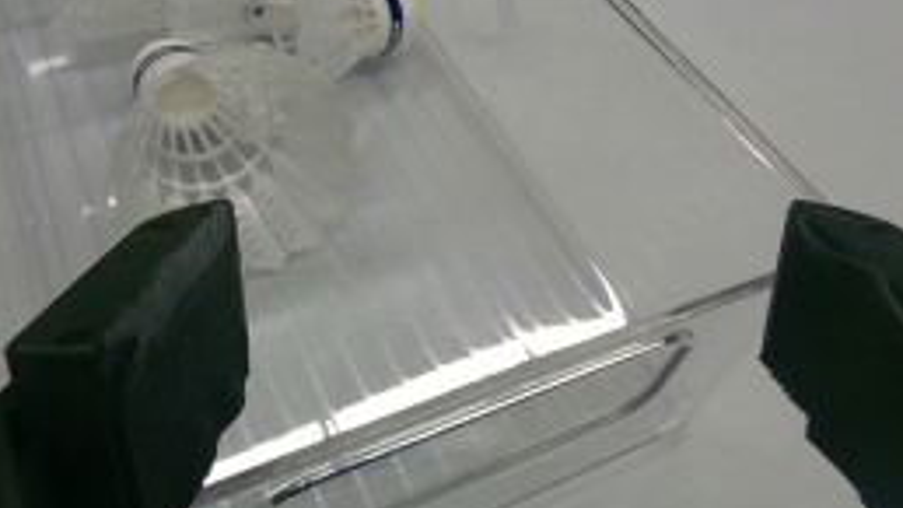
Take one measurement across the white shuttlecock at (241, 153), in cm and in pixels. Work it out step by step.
Real span: about 6.4 cm
Edges: (132, 121), (347, 184)
Apparent span = sqrt((347 - 132)^2 + (184 - 121)^2) = 224 px
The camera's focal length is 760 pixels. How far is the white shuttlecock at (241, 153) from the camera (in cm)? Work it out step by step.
Distance = focal length * real span / apparent span = 760 * 6.4 / 224 = 21.7 cm
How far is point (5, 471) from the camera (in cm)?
6.4
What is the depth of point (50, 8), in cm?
27.9
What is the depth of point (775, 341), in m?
0.100
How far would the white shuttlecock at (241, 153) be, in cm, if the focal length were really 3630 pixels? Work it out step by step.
Distance = focal length * real span / apparent span = 3630 * 6.4 / 224 = 103.7 cm
